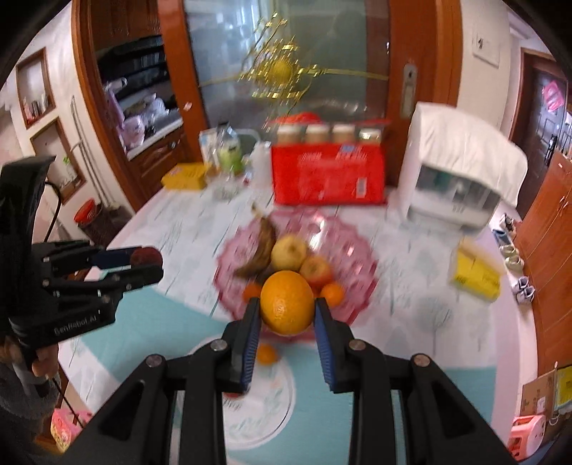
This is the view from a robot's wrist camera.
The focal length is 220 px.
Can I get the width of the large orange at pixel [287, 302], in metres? approx. 0.029 m
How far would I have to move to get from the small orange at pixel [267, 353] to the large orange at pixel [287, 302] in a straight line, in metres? approx. 0.241 m
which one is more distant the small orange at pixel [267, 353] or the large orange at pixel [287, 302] the small orange
